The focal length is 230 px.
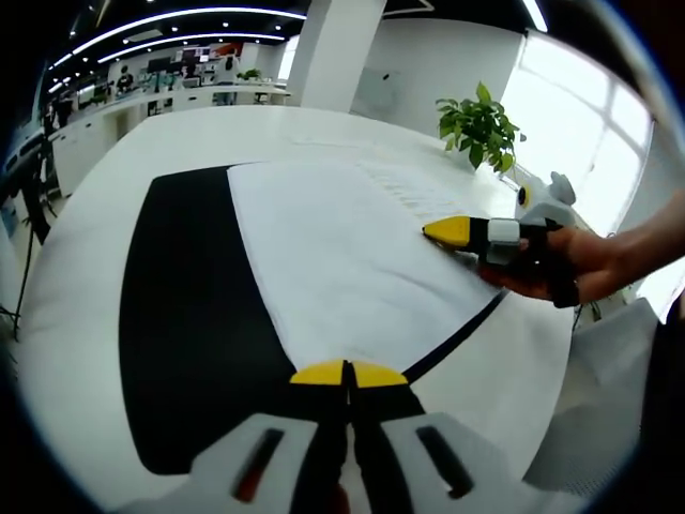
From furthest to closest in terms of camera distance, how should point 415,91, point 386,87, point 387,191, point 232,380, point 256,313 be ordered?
1. point 386,87
2. point 415,91
3. point 387,191
4. point 256,313
5. point 232,380

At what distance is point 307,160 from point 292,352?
31.0cm

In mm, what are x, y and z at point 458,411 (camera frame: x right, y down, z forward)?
(77, 105, 112)

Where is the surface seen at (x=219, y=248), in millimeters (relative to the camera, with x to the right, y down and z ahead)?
(-101, -7, 162)

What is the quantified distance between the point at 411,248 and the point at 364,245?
50 millimetres

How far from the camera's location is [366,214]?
242 mm

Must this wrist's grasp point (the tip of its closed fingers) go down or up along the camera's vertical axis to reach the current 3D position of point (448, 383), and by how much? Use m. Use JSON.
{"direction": "down", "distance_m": 0.030}

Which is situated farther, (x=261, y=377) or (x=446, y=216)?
(x=446, y=216)

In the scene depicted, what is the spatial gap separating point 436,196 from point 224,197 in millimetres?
315

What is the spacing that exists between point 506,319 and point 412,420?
7.85 inches

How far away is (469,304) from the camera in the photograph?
0.178 metres

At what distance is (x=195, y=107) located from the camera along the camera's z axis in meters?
1.360

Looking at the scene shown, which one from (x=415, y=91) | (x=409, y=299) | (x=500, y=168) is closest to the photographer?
(x=409, y=299)

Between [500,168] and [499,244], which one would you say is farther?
[500,168]

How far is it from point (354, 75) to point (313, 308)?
3185 mm

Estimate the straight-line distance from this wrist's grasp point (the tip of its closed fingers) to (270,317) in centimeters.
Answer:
5.8

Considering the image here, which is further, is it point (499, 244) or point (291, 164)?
point (291, 164)

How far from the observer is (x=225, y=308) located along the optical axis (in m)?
0.128

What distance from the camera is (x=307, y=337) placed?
0.421 feet

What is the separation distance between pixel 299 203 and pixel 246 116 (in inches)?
21.89

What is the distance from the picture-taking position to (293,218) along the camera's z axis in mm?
209

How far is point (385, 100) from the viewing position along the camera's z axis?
265.5 centimetres

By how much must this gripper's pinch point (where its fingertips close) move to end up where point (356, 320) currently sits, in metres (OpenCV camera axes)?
(0.004, -0.016, 0.030)

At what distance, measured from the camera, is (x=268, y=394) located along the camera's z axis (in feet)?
0.325

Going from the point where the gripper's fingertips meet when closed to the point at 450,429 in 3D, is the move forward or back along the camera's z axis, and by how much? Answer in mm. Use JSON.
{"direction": "back", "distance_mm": 65}

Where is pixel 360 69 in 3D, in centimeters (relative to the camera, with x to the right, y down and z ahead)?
(19.4, -245.3, 218.3)

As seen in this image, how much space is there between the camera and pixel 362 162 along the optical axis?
368mm
